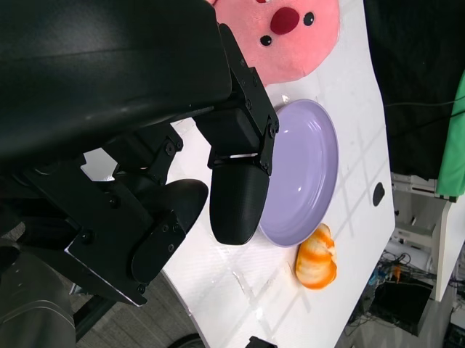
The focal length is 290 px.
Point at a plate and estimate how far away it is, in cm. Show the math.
Pixel: (306, 154)
Endpoints: (291, 246), (313, 101)
Size in pixels = √((313 − 291)² + (246 − 101)²) = 147 px
True size ≈ 20.6 cm
Depth = focal length × true size / size in pixels = 290 × 20.6 / 147 = 40.6 cm
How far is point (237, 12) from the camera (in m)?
0.23
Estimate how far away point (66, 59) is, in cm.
5.1
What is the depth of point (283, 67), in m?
0.27
